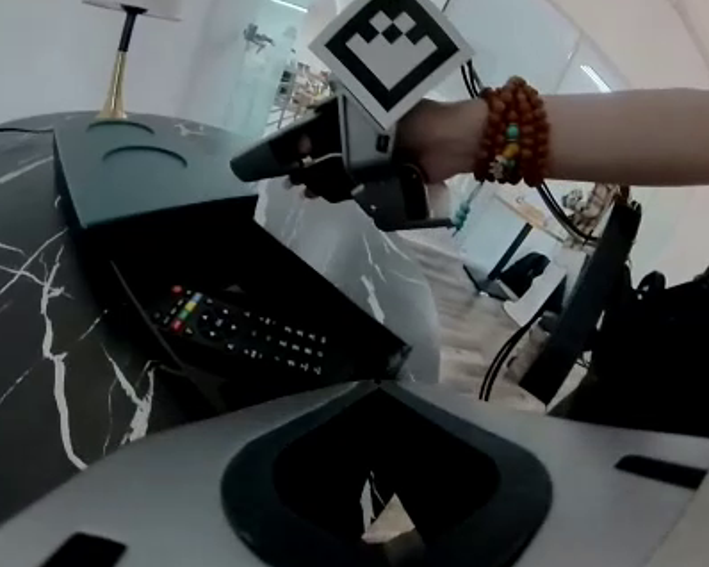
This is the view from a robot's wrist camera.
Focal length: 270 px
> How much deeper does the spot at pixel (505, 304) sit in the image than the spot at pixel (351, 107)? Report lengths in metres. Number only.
2.052
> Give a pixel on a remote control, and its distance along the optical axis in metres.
(243, 327), 0.188 m
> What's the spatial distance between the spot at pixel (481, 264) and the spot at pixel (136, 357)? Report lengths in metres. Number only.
2.795
